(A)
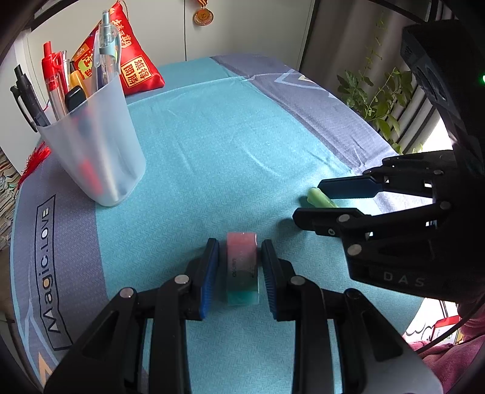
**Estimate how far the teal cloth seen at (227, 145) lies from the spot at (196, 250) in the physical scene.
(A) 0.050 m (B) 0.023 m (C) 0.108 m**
(C)

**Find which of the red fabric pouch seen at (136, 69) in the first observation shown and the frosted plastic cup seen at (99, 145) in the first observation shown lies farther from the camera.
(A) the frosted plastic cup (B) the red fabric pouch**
(B)

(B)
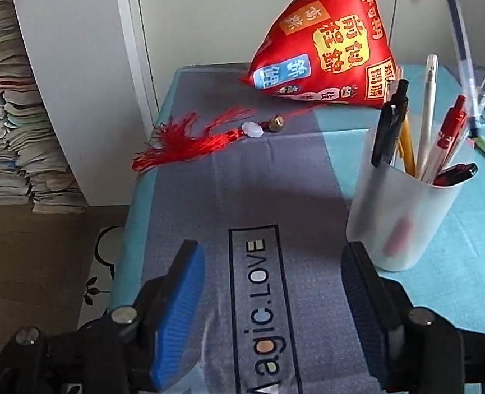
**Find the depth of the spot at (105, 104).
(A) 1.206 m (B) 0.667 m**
(B)

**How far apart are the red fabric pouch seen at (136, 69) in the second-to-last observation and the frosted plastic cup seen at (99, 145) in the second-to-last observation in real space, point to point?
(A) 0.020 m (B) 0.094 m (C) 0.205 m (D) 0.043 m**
(C)

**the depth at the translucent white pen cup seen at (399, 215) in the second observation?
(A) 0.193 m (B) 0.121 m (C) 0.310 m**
(A)

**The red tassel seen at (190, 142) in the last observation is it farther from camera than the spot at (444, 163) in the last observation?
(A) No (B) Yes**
(B)

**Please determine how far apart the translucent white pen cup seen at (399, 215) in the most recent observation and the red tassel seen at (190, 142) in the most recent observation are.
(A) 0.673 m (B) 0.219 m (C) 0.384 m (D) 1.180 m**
(B)

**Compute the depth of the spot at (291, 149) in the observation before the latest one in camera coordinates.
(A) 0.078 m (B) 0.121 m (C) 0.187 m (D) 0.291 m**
(C)

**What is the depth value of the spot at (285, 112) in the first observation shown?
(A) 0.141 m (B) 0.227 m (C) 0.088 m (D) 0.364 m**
(B)

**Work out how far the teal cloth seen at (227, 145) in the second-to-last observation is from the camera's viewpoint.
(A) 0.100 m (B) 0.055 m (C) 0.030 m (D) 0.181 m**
(D)

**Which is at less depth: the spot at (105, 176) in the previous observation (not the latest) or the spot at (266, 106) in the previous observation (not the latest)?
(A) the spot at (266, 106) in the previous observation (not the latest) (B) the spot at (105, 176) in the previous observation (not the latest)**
(B)

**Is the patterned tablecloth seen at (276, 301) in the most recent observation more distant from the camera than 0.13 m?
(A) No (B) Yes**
(B)

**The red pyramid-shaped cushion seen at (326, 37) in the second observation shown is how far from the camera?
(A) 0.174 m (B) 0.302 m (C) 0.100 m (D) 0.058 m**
(B)

